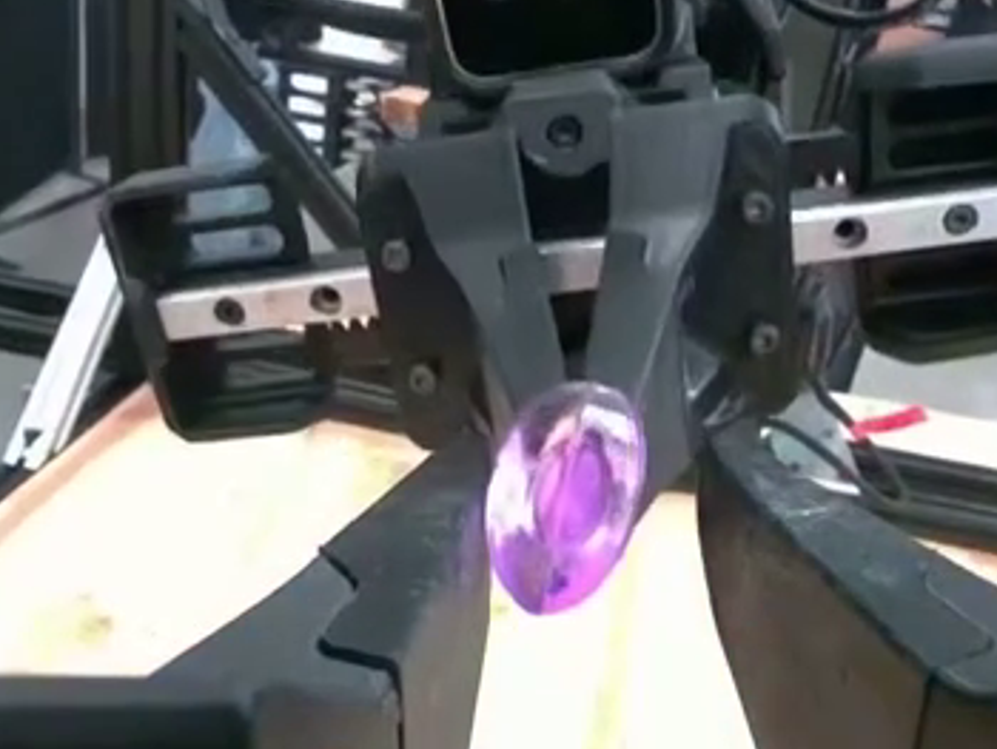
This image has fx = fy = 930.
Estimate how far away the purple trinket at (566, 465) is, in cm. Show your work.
Real size ~ 2.4 cm
Edges: (566, 383), (566, 610)
Size in pixels = 610 - 383 = 227 px
Distance from the camera = focal length * real size / size in pixels = 930 * 2.4 / 227 = 9.8 cm
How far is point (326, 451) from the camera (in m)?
0.543
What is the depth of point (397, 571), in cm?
7.1
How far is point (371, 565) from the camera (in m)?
0.072
